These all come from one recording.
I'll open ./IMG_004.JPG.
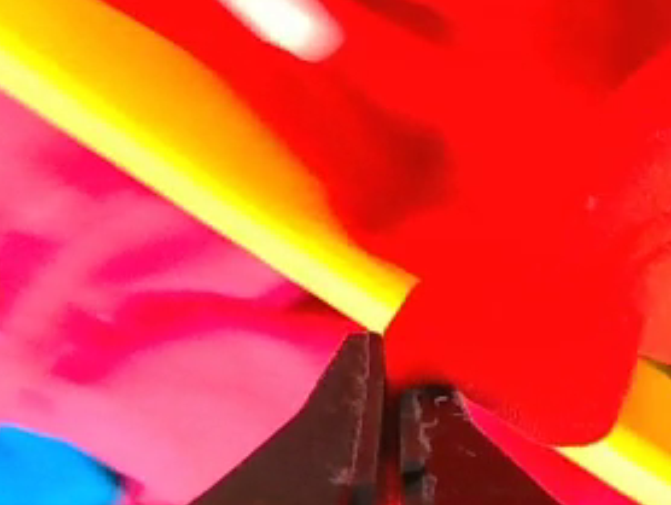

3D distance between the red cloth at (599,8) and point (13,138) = 196mm
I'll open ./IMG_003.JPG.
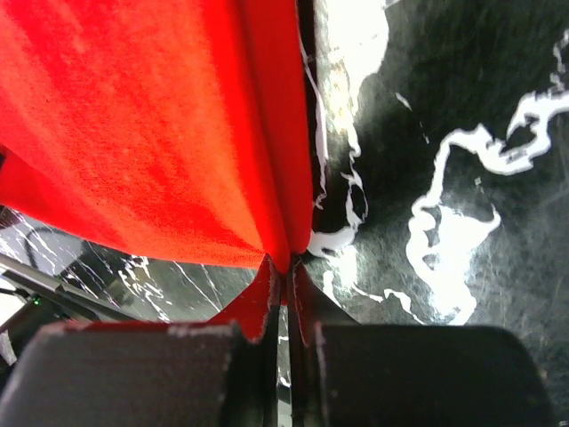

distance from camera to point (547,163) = 79mm
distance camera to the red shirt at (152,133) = 133mm
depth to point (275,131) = 106mm
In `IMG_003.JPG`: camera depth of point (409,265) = 122mm
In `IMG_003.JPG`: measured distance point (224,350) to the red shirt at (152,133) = 118mm
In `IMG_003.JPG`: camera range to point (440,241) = 108mm
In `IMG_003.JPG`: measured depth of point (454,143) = 86mm
